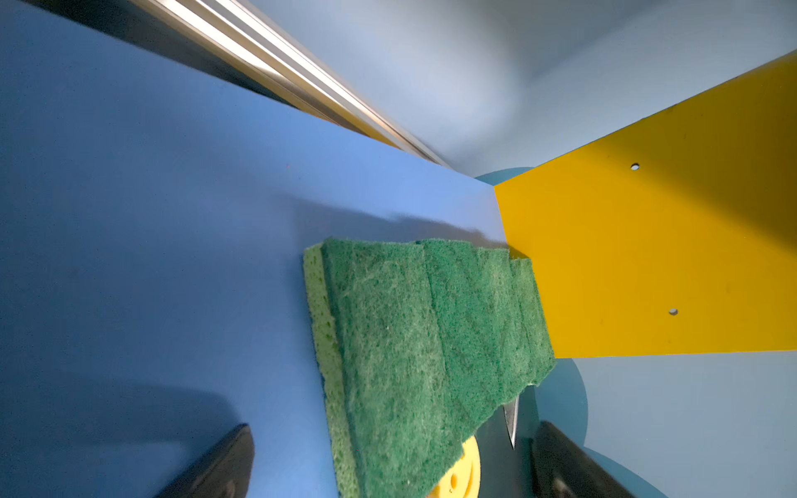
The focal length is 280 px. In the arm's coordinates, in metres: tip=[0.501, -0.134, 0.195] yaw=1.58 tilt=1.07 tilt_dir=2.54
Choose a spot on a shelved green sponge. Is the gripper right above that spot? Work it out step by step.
Shelved green sponge: pixel (430, 334)
Spot straight below the gripper: (335, 428)
Offset right in the image: about 0.053 m
Offset up in the image: about 0.040 m
Image right, in the arm's axes = (cos(yaw), sin(yaw)) = (cos(1.58), sin(1.58)) = (-0.009, 1.000)
Image up, in the arm's axes = (-sin(yaw), cos(yaw)) = (-1.000, -0.009)
Move = offset right * image right + offset up * image up = 0.053 * (-0.009, 1.000) + 0.040 * (-1.000, -0.009) = (-0.040, 0.053) m
New position = tip + move = (0.501, -0.134) + (-0.040, 0.053) = (0.461, -0.081) m
Length of the move = sqrt((-0.040)^2 + 0.053^2) = 0.066 m
Lined up (within 0.02 m)? 0.066 >= 0.02, so no
